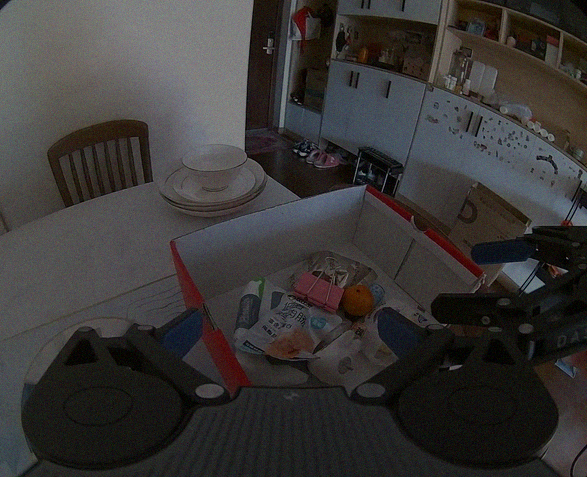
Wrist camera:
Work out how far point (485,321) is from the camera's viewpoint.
around 108 mm
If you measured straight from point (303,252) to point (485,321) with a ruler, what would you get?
around 292 mm
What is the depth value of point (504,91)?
around 1212 mm
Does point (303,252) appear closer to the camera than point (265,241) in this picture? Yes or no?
no
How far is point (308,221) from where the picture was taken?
around 353 mm
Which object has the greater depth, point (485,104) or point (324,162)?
point (324,162)
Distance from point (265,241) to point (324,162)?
around 2229 mm
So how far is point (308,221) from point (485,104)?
around 1771 mm
